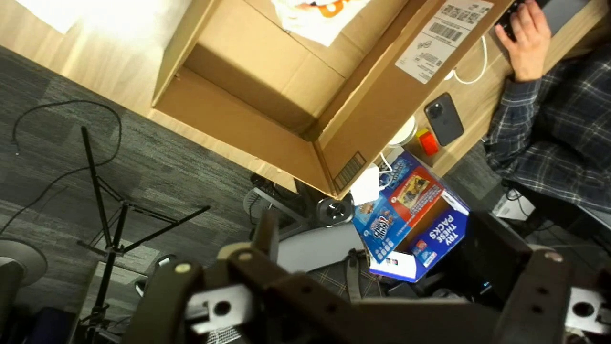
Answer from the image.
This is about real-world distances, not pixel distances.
I'm wondering how far pixel <241, 149> is from pixel <1, 319>.
Answer: 162.6 cm
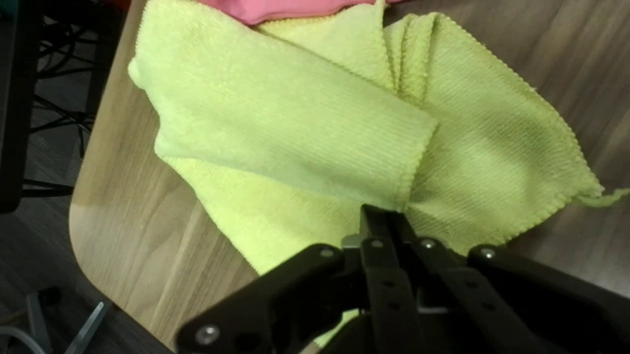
I'm wondering how far pixel <44, 281> is from pixel <63, 276>.
Answer: 11.8 cm
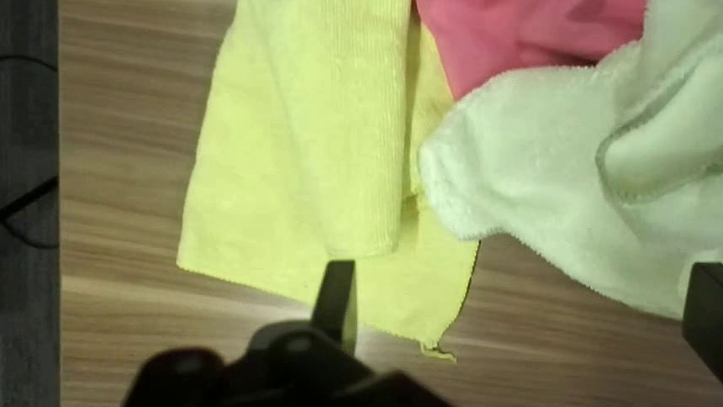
I'm wondering how far pixel <359, 313> is from pixel <480, 303>.
Answer: 6.6 cm
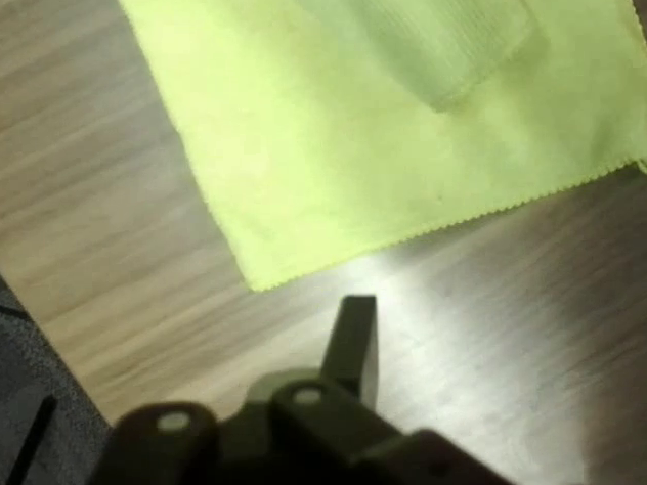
I'm wondering how far pixel <39, 442> is from pixel <336, 151>.
Answer: 97.8 cm
